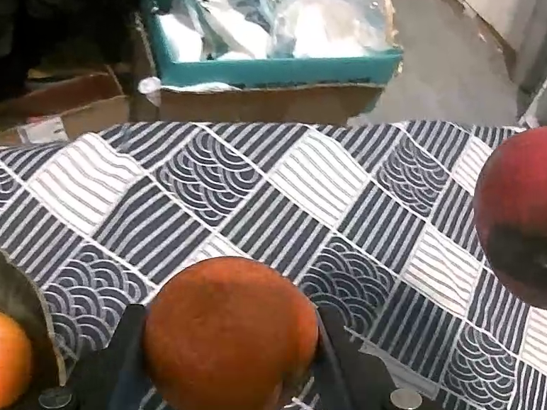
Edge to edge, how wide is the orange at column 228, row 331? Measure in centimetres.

4

